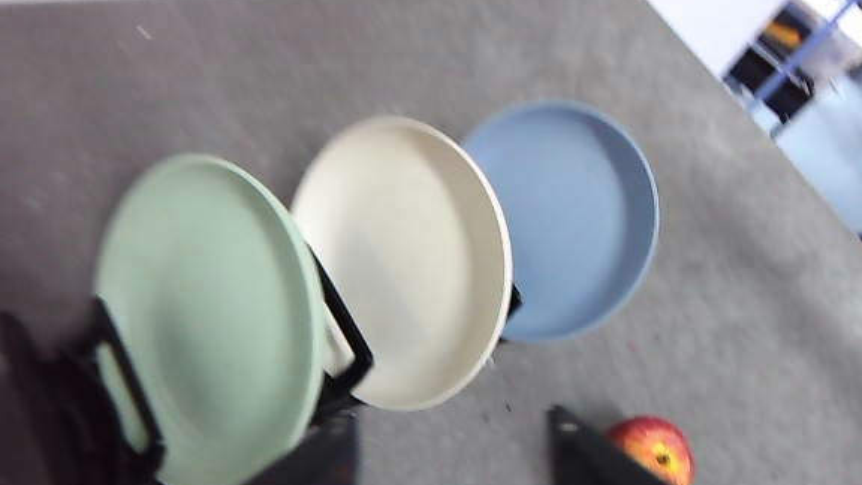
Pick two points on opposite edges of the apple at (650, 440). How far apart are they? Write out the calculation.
Actual size: about 6.5 cm
Edges: (623, 421), (693, 470)
Size in pixels = sqrt((693 - 623)^2 + (470 - 421)^2) = 85 px
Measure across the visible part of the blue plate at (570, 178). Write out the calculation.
Actual size: about 18.5 cm
Edges: (546, 101), (592, 324)
Size in pixels = sqrt((592 - 546)^2 + (324 - 101)^2) = 228 px
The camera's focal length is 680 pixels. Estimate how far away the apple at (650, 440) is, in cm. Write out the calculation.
Depth = focal length * actual size / size in pixels = 680 * 6.5 / 85 = 52.0 cm
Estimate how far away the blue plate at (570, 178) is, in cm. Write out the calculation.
Depth = focal length * actual size / size in pixels = 680 * 18.5 / 228 = 55.2 cm
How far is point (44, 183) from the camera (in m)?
0.527
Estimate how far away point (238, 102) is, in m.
0.642
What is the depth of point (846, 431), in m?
0.705
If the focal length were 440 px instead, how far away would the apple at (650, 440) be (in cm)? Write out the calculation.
Depth = focal length * actual size / size in pixels = 440 * 6.5 / 85 = 33.6 cm
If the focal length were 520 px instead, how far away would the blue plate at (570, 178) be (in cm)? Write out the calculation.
Depth = focal length * actual size / size in pixels = 520 * 18.5 / 228 = 42.2 cm
